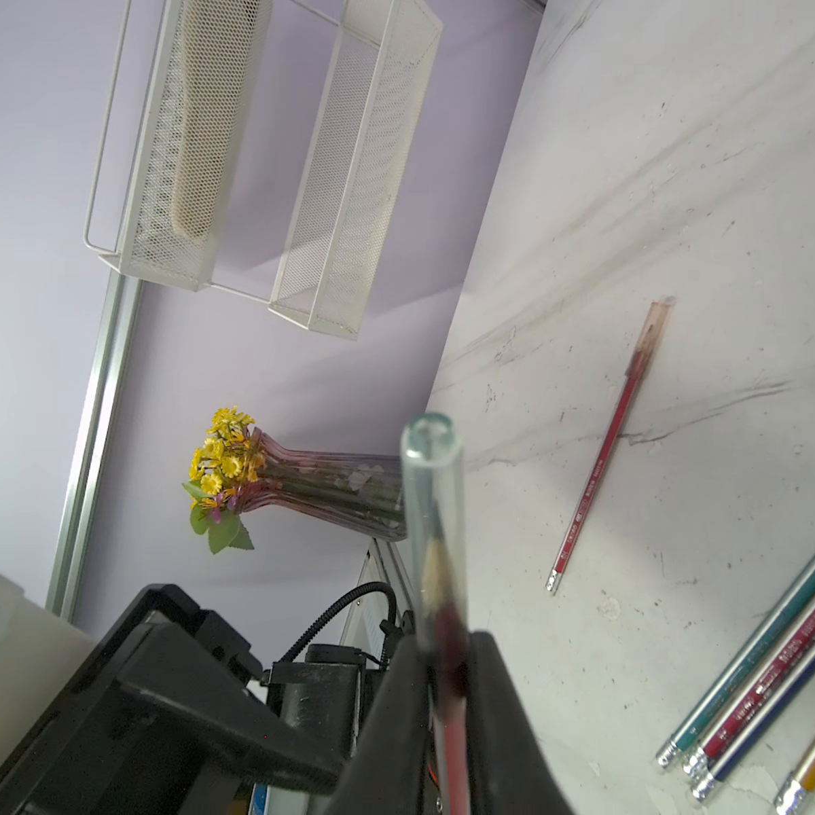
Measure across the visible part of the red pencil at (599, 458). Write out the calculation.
Actual span ≈ 20.0 cm
Edges: (546, 590), (663, 301)
Apparent span = √((663 − 546)² + (590 − 301)²) = 312 px
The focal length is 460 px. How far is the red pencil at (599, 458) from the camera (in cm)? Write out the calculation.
Distance from the camera = focal length × actual span / apparent span = 460 × 20.0 / 312 = 29.5 cm
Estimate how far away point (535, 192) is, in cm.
49.5
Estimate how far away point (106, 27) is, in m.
0.487
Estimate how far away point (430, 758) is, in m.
0.080
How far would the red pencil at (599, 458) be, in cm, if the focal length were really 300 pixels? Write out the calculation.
Distance from the camera = focal length × actual span / apparent span = 300 × 20.0 / 312 = 19.2 cm
